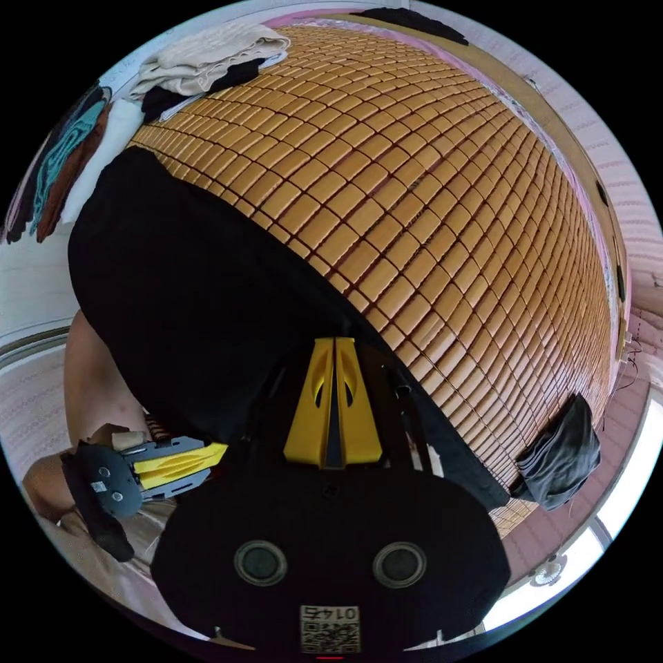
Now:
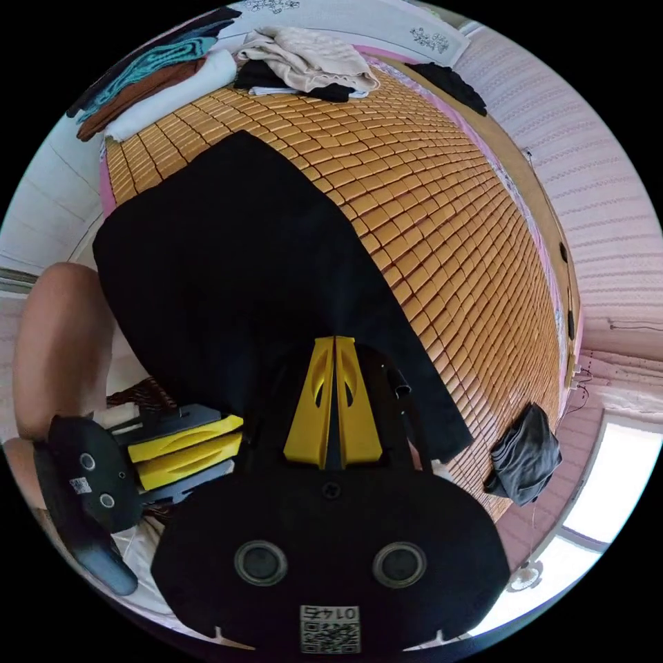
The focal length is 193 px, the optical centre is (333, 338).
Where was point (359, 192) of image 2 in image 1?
[274, 186]
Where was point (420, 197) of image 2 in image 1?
[375, 152]
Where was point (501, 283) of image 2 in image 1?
[532, 245]
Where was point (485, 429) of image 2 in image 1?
[509, 439]
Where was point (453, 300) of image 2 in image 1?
[449, 291]
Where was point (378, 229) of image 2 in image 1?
[306, 228]
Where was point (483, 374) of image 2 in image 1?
[506, 380]
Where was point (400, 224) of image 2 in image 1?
[340, 206]
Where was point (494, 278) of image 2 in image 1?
[521, 240]
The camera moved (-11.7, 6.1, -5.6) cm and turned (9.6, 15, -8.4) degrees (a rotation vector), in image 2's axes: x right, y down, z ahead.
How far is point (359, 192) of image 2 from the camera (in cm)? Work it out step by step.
In image 1: (274, 186)
Lens distortion: too large to triangulate
Depth by eye ≈ 21.9 cm
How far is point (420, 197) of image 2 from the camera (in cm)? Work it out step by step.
In image 1: (375, 152)
Lens distortion: too large to triangulate
Depth by eye ≈ 25.3 cm
